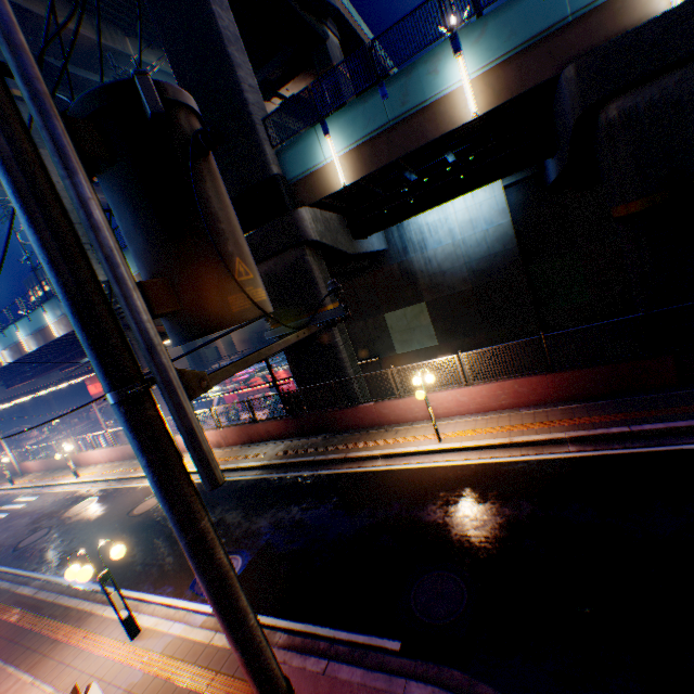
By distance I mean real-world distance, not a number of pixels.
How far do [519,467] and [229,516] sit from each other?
9169mm

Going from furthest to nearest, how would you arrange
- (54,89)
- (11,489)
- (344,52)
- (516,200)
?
(344,52), (11,489), (516,200), (54,89)

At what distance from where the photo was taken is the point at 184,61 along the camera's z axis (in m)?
14.3

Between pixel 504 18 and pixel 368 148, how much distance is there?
17.4 ft

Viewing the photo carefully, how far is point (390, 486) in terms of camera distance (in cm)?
1008

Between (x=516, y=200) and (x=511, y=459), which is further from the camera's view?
(x=516, y=200)

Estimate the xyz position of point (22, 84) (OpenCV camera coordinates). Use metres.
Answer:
(-1.63, -1.32, 1.74)

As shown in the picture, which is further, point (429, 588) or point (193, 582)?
point (193, 582)

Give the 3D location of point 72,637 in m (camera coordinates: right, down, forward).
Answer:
(-6.62, 6.98, 8.35)

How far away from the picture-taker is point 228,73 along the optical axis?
13703 mm

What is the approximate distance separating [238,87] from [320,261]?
24.3 ft

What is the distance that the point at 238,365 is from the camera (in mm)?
2705

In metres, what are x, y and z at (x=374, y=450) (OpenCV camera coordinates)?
(0.96, 3.60, 12.05)

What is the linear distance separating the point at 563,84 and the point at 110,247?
13383mm

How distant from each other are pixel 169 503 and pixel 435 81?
14.2 metres

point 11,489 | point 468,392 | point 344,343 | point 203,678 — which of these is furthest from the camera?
point 11,489

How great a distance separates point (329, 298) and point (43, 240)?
45.3 ft

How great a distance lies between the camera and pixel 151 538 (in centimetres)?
1204

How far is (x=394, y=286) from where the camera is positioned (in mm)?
23328

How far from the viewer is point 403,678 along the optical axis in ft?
16.6

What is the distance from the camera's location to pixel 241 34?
23.9m

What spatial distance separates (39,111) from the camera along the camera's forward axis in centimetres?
176

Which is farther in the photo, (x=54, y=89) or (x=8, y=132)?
(x=54, y=89)
